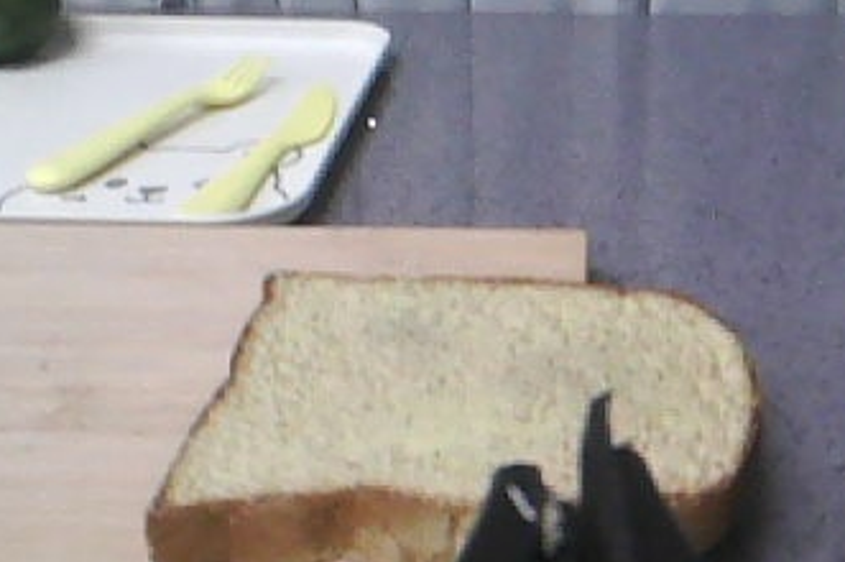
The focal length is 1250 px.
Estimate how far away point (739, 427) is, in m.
0.312
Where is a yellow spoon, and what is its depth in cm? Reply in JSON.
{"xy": [225, 195], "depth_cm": 50.6}
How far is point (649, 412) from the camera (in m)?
0.317
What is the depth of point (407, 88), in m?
0.654
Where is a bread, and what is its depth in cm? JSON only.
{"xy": [361, 425], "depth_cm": 31.3}
